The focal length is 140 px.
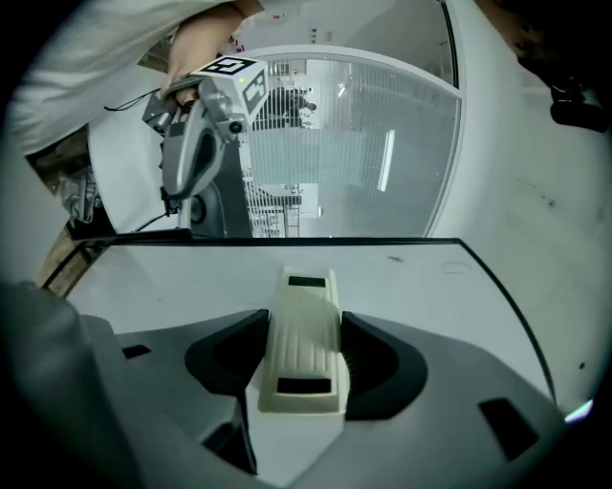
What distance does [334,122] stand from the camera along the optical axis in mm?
633

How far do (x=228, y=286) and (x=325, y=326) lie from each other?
124mm

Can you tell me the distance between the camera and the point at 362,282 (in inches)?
6.36

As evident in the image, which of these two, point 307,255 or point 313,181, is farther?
point 313,181

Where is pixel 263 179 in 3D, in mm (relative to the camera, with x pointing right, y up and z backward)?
(-259, 382, -802)

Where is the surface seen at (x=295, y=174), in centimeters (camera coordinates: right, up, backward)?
(-7.0, 40.5, -80.0)

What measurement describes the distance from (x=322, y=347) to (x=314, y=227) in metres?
0.94

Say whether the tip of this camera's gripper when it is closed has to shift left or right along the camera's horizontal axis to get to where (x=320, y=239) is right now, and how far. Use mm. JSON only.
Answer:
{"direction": "right", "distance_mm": 29}

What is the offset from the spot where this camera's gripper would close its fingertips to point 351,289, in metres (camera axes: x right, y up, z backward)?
(0.057, 0.001, -0.047)

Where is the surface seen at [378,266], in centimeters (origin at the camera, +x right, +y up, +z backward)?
(9.6, -3.2, -18.1)

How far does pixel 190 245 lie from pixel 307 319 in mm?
239

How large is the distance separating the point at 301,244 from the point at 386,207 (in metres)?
0.90

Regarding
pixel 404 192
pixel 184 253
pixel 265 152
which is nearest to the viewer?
pixel 184 253

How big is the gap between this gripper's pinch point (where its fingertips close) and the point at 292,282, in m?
0.02

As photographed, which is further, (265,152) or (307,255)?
(265,152)

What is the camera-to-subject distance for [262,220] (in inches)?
37.26

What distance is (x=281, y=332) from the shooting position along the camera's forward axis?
86mm

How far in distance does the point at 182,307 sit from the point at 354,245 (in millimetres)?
243

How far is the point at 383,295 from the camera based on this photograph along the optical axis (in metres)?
0.14

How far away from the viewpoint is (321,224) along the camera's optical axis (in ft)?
3.26

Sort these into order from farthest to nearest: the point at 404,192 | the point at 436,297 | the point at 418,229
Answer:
the point at 418,229 → the point at 404,192 → the point at 436,297

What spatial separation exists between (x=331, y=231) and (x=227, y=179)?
29.54 inches

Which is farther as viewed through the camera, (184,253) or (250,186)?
(250,186)

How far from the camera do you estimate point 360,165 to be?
29.85 inches

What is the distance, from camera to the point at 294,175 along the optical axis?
2.631ft

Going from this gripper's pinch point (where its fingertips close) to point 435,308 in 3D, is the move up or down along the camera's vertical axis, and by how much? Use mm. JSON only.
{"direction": "down", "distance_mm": 22}

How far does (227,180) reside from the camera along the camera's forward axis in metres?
0.72
